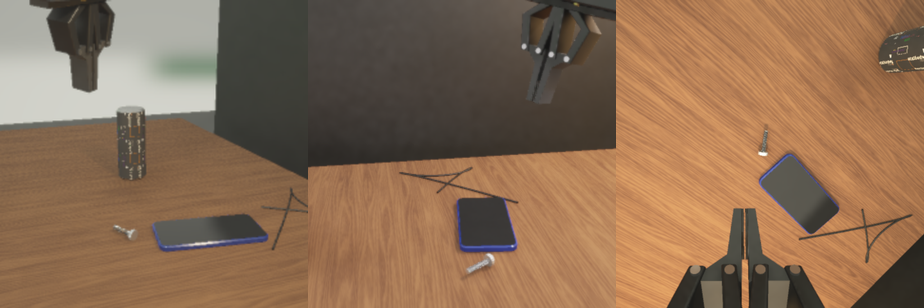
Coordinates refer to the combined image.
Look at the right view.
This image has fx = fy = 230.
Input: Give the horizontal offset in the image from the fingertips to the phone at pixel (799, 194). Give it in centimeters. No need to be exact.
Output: It comes to 9 cm to the right.
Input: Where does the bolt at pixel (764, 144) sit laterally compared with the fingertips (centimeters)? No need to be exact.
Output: 3 cm to the right.
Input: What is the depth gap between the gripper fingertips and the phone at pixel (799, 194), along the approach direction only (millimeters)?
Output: Roughly 192 mm ahead of the tips.
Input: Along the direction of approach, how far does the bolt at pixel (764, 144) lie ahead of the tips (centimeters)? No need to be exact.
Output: The bolt at pixel (764, 144) is 20 cm ahead.
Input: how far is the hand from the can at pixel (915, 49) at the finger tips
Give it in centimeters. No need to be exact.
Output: 30 cm from the fingertips.
